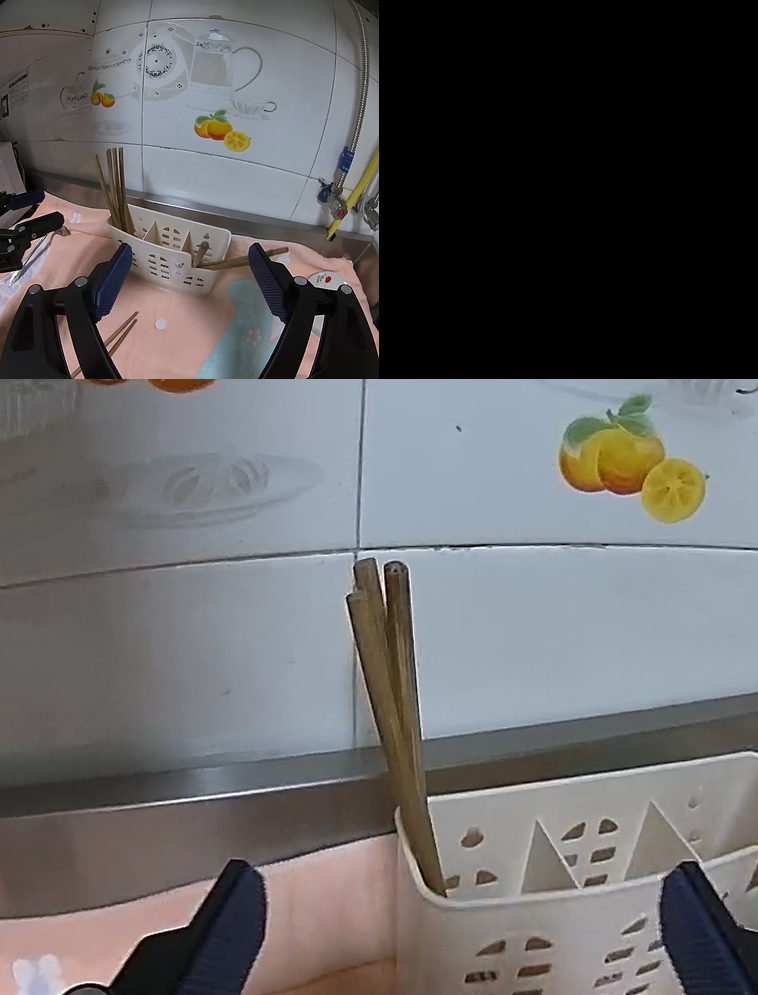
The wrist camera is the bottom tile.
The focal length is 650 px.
From the camera, how far is point [323, 938], in centimeters? No need to be exact.
approx. 33 centimeters
the depth at point [580, 436], in centimeters? No need to be exact.
approx. 30 centimeters
What's the distance to point [20, 405] from the camera position, in centimeters? No need to be exact.
approx. 23 centimeters
Is point [666, 762] or point [479, 573] the nearer one?
point [479, 573]
What's the distance to point [634, 459] from the camera position, in centimeters? No need to be exact.
approx. 31 centimeters
Less than 50 centimeters from the camera: is that where point [321, 508] is? Write 1 for yes and 0 for no.
1
